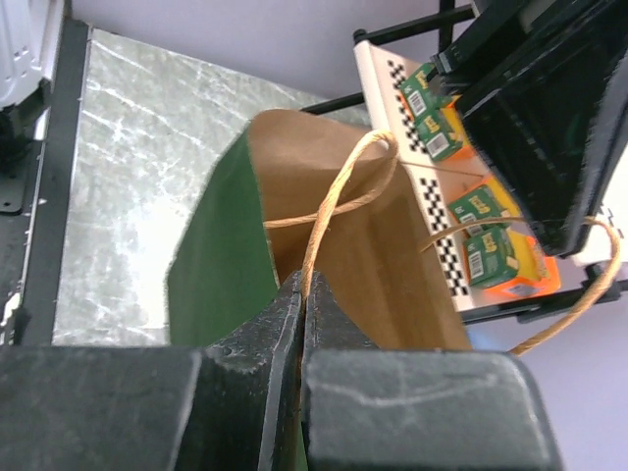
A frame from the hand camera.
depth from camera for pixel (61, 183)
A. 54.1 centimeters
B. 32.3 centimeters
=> A.
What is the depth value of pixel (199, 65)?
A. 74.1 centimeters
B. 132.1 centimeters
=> A.
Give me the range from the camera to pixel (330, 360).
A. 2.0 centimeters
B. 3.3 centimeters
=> B.
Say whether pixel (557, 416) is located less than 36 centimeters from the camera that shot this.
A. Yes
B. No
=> B.
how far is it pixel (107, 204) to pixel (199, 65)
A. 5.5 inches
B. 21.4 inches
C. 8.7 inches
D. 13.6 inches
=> D.
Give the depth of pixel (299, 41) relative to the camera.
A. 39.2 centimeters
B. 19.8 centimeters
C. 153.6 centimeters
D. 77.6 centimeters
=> D.
